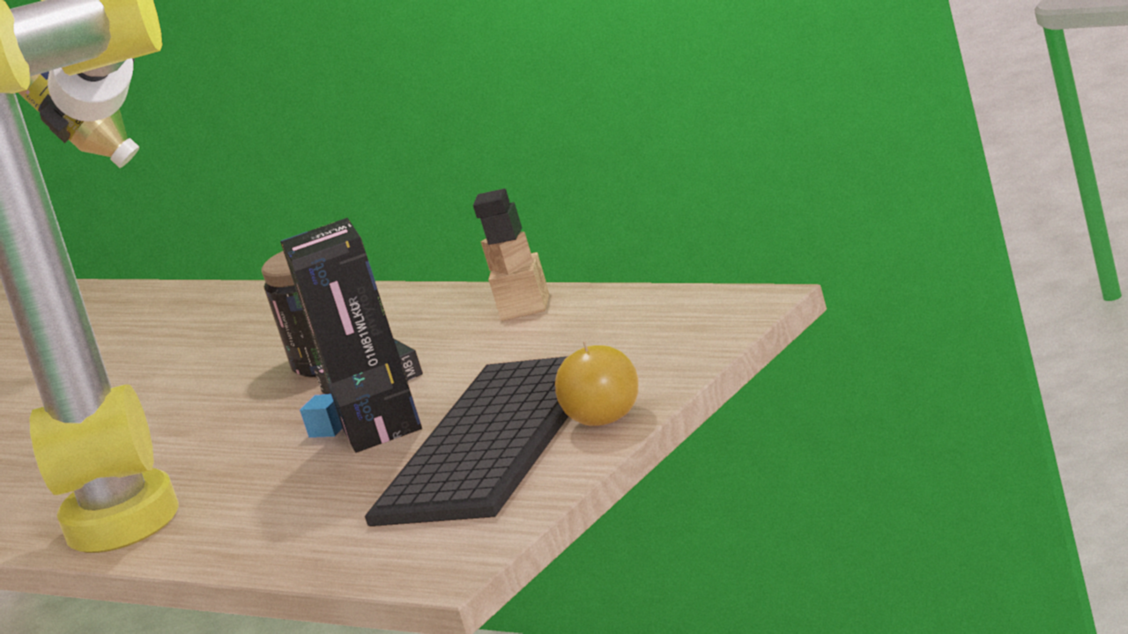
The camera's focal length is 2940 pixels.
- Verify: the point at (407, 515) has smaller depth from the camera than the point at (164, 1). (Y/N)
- Y.
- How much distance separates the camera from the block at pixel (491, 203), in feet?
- 9.8 ft.
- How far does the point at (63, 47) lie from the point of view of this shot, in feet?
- 9.0 ft.
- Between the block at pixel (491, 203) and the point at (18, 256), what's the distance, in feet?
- 1.7 ft.
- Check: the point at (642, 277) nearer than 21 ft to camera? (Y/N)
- Y.
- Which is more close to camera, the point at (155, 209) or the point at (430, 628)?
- The point at (430, 628).
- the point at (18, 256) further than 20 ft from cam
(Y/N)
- N.
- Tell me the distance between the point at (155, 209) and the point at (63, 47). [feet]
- 3.7 ft.
